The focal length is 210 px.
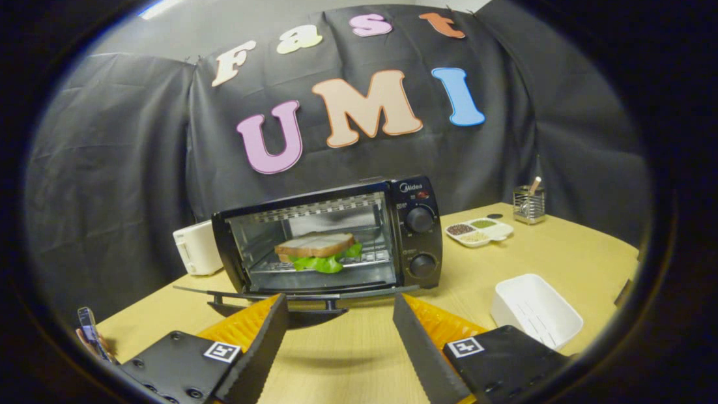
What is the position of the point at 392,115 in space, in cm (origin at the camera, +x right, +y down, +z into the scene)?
(12.5, -35.7, 70.7)

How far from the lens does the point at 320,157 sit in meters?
0.76

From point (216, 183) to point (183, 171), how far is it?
223 millimetres

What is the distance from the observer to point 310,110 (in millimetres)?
725

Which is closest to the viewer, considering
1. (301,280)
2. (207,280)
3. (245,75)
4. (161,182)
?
(301,280)

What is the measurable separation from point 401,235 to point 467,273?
0.18 meters

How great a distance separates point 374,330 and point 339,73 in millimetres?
905

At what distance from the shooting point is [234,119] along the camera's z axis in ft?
2.51

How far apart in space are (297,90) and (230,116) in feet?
1.13

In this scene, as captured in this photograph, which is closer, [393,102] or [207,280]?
[207,280]

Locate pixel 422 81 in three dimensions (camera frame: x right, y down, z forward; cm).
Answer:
(25.4, -53.2, 67.2)

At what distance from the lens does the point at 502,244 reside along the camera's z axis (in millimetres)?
398

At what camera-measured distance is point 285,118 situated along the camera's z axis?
739 mm

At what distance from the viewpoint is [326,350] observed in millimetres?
199

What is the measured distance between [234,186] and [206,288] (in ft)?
1.82

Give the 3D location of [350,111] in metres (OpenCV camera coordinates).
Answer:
(-0.024, -0.377, 0.712)

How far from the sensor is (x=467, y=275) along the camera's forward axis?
321 mm

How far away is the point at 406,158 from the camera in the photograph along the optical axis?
0.74 m

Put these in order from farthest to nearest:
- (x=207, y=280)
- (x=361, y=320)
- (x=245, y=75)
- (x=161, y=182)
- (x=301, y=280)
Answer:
(x=245, y=75), (x=161, y=182), (x=207, y=280), (x=301, y=280), (x=361, y=320)

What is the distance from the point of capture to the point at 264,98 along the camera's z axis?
0.74 metres

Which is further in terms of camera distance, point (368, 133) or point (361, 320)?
point (368, 133)

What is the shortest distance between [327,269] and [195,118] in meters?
1.10

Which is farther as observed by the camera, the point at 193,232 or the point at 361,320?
the point at 193,232
